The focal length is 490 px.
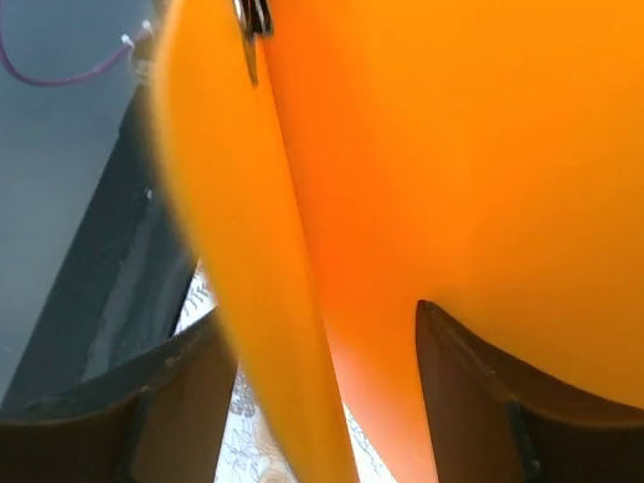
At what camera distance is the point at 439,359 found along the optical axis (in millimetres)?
108

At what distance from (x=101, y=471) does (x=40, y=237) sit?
0.473 m

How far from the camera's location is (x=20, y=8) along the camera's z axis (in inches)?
23.15

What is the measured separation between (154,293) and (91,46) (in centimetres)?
31.5

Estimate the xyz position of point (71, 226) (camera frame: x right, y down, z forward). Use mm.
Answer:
(-239, -14, 468)

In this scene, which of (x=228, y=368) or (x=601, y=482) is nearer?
(x=601, y=482)

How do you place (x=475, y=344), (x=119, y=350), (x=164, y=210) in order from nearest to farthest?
1. (x=475, y=344)
2. (x=119, y=350)
3. (x=164, y=210)

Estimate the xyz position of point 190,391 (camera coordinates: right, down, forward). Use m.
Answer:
(-0.025, 0.029, 0.092)

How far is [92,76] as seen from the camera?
54.1cm

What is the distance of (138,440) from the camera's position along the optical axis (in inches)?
2.69

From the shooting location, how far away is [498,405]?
7.2 centimetres

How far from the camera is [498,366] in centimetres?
9.2

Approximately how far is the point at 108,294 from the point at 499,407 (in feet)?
1.402

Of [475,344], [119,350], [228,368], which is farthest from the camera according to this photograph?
[119,350]

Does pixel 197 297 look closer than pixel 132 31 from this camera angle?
Yes

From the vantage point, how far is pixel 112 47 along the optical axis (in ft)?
1.825

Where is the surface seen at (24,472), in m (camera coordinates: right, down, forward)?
(-0.030, 0.023, 0.049)

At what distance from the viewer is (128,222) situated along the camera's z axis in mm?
466

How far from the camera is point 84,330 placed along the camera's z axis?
426 mm

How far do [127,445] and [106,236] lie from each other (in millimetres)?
435

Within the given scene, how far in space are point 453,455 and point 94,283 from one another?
0.417m

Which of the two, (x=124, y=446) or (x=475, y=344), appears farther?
(x=475, y=344)
